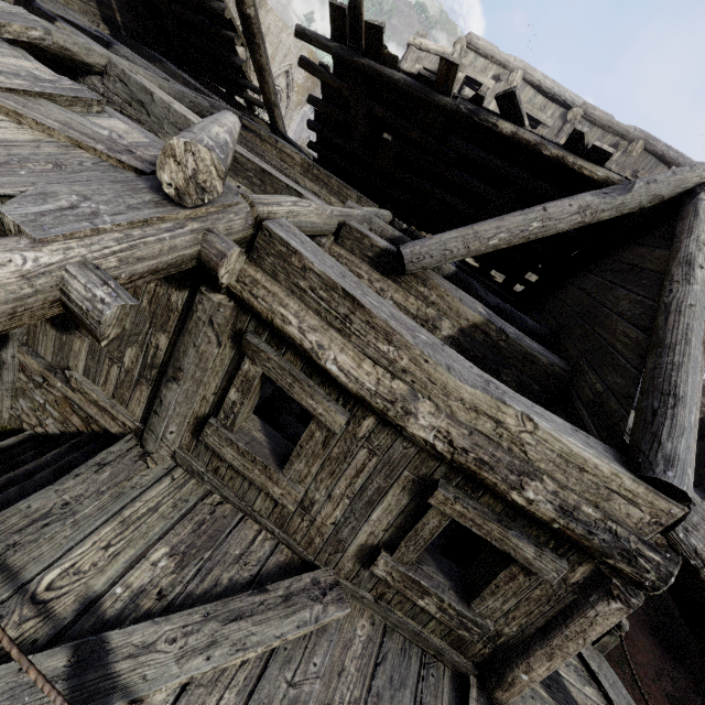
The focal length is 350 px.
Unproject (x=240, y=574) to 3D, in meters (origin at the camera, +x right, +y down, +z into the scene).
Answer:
(-1.19, 2.37, 3.76)

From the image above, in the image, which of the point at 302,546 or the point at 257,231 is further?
the point at 302,546

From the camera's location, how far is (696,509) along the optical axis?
295 centimetres

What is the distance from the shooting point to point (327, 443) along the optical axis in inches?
147

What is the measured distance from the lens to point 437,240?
505cm

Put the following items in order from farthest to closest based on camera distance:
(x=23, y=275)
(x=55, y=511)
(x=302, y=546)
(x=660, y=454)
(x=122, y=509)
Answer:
(x=302, y=546), (x=122, y=509), (x=55, y=511), (x=660, y=454), (x=23, y=275)

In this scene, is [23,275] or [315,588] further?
[315,588]

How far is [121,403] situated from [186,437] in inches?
35.8

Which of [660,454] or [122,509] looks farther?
[122,509]

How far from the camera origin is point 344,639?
377 cm

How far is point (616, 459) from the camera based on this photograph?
10.0ft

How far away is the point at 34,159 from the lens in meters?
2.34

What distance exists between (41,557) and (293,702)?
2.56 metres

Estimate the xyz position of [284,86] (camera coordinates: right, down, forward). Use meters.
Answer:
(-4.26, -16.72, 22.16)

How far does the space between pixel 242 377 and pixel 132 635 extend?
2.33 metres

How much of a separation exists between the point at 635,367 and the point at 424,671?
163 inches

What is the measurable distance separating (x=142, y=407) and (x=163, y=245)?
2531 millimetres

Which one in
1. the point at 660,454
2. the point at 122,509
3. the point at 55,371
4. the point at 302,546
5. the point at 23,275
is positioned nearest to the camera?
the point at 23,275

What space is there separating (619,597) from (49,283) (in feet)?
15.9

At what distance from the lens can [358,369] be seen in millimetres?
3229

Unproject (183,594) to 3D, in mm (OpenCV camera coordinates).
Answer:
(-1622, 2319, 3381)

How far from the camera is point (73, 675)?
2.61 m

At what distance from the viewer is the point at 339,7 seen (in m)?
6.44
